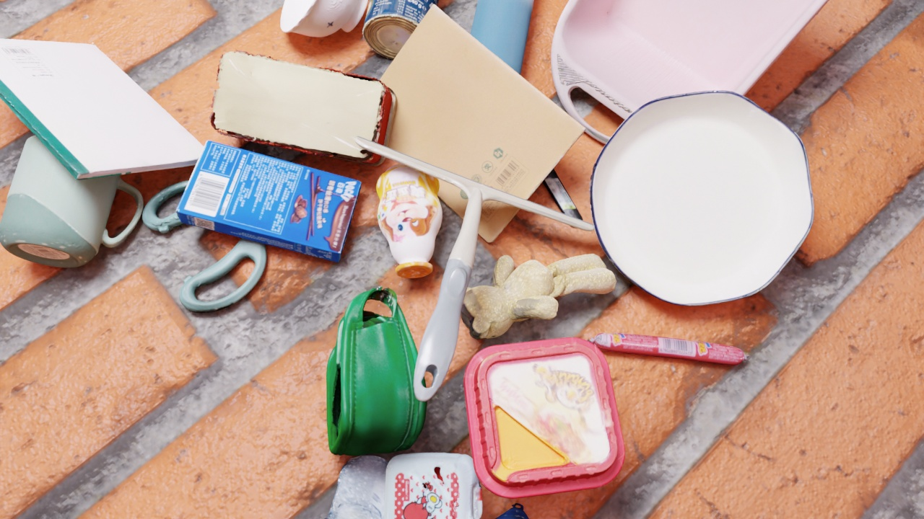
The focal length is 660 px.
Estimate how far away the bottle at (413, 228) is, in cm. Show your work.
Edge pixels: (408, 167), (411, 278)
True size ≈ 10.9 cm
Size in the image = √((411 − 408)² + (278 − 167)²) = 111 px
Distance = focal length × true size / size in the image = 660 × 10.9 / 111 = 64.8 cm
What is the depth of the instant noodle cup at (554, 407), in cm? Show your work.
Edge pixels: (546, 339), (545, 494)
True size ≈ 12.9 cm
Size in the image = √((546 − 545)² + (494 − 339)²) = 155 px
Distance = focal length × true size / size in the image = 660 × 12.9 / 155 = 54.9 cm
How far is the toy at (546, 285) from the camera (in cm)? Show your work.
Edge pixels: (463, 320), (612, 272)
True size ≈ 14.9 cm
Size in the image = √((612 − 463)² + (320 − 272)²) = 157 px
Distance = focal length × true size / size in the image = 660 × 14.9 / 157 = 62.6 cm
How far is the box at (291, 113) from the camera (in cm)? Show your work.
Edge pixels: (216, 90), (390, 126)
True size ≈ 17.7 cm
Size in the image = √((390 − 216)² + (126 − 90)²) = 178 px
Distance = focal length × true size / size in the image = 660 × 17.7 / 178 = 65.6 cm
